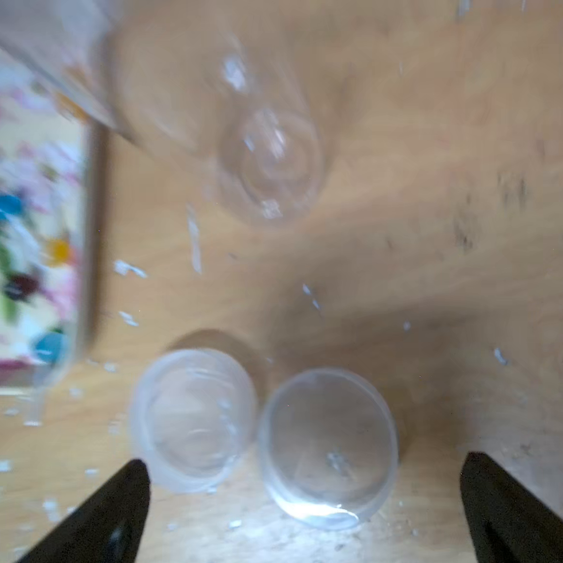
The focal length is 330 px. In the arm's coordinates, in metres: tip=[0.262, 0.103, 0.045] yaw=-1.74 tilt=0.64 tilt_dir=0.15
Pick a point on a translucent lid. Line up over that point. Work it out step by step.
Translucent lid: pixel (328, 440)
Spot straight below the gripper: (324, 435)
Gap right in the image ≈ 0.001 m
Gap up in the image ≈ -0.002 m
Image right, in the arm's axes = (cos(yaw), sin(yaw)) = (cos(-1.74), sin(-1.74)) = (-0.168, -0.986)
Image up, in the arm's axes = (-sin(yaw), cos(yaw)) = (0.986, -0.168)
Move = gap right × image right + gap up × image up = 0.001 × (-0.168, -0.986) + (-0.002) × (0.986, -0.168) = (-0.002, -0.001) m
Target = tip + move = (0.262, 0.103) + (-0.002, -0.001) = (0.260, 0.102) m
Length of the move = √((-0.002)² + (-0.001)²) = 0.002 m
Lined up to begin with (within 0.02 m)? 0.002 < 0.02, so yes
